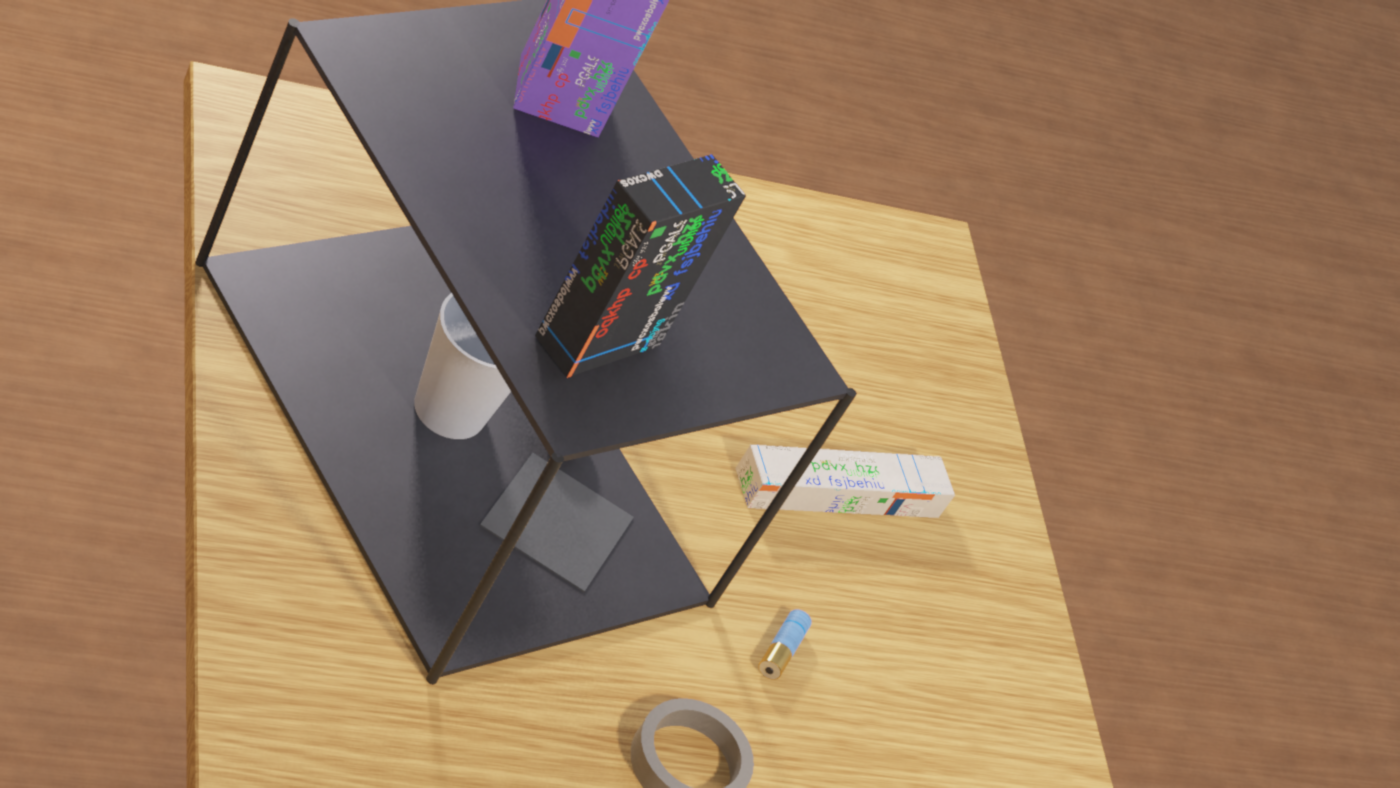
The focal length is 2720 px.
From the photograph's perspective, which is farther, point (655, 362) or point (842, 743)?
point (842, 743)

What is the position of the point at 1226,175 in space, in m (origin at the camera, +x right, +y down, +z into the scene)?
(0.862, -0.358, 4.457)

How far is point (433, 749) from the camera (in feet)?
6.909

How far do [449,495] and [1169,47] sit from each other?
8.727ft

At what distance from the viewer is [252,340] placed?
229.5 cm

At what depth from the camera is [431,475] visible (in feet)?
7.469

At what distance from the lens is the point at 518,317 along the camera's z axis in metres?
2.030

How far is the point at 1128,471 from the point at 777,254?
1.370m

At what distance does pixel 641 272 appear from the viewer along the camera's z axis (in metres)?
1.946

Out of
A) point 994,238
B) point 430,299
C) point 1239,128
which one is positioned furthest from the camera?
point 1239,128

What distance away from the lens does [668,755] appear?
2193 millimetres

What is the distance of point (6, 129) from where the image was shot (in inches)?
135.95

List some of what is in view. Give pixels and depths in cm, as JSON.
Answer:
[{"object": "box", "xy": [639, 264], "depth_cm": 193.3}]

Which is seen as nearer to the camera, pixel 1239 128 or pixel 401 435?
pixel 401 435

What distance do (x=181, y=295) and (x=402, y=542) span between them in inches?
49.67

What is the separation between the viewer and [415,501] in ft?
7.386

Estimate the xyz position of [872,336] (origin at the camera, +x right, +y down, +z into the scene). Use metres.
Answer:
(0.166, -0.055, 2.622)

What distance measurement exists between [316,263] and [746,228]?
0.469 m
